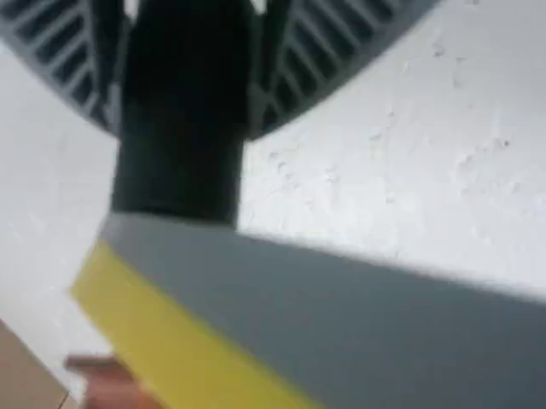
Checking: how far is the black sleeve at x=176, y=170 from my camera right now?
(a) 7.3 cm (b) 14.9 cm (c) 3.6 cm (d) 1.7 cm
a

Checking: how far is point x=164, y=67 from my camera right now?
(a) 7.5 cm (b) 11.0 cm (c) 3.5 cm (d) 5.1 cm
a

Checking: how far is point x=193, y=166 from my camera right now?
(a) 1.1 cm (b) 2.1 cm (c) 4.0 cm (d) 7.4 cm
d

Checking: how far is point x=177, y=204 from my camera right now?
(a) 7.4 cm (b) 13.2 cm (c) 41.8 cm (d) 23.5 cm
a

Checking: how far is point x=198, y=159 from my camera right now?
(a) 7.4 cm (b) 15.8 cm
a

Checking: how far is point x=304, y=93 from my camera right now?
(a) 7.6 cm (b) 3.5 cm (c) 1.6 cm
a

